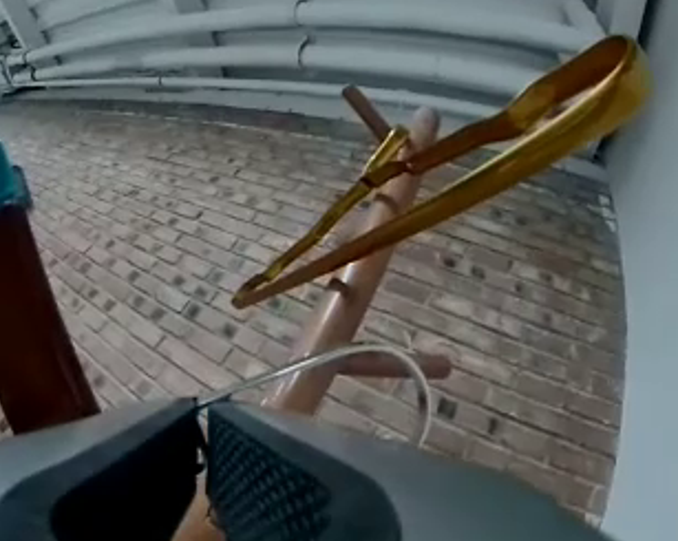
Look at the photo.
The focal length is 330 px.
1. The spot at pixel [217, 98] farther than the spot at pixel [162, 312] by?
Roughly 0.64 m.
2. What's the camera's distance to the spot at pixel [29, 166]?
Roughly 1.20 m.
3. how far is the spot at pixel [153, 288] from the spot at pixel [162, 312] in real life
Roughly 0.09 m.
4. What's the distance to the spot at pixel [177, 237] from the camera position?
Roughly 0.93 m.
5. Of the spot at pixel [151, 9] and the spot at pixel [153, 288], which one is farther from the camera?
The spot at pixel [151, 9].
6. In this image, is the spot at pixel [217, 126] over 0.61 m away from the camera? Answer yes or no.
Yes.
7. Work out how far the spot at pixel [217, 126] is from the spot at pixel [29, 166].
Roughly 1.12 m.
